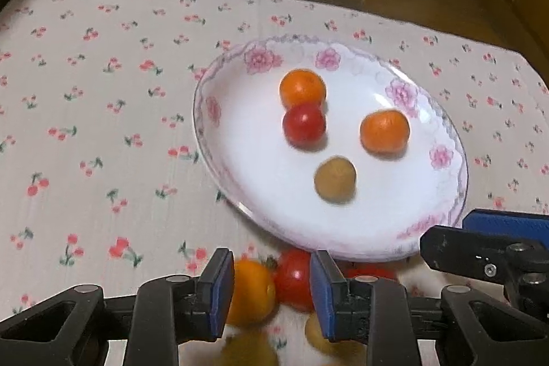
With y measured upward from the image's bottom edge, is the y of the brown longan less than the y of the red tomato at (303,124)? yes
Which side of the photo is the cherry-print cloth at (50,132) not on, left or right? right
